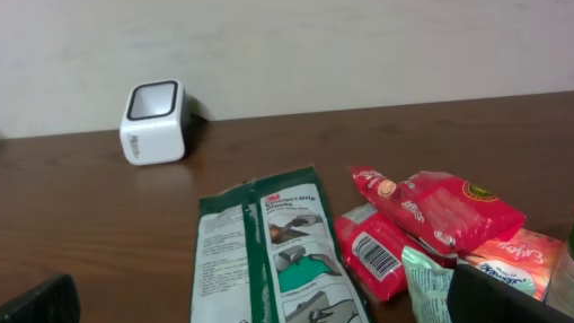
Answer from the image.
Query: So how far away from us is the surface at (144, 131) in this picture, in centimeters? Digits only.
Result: 49.3
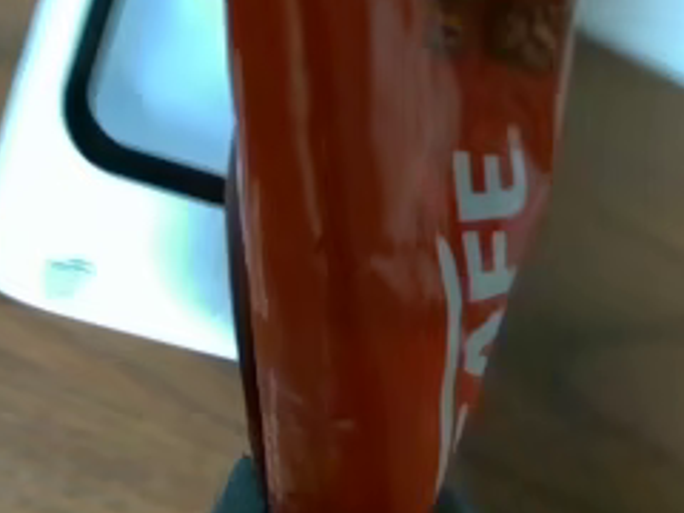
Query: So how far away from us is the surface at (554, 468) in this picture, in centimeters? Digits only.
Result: 27.1
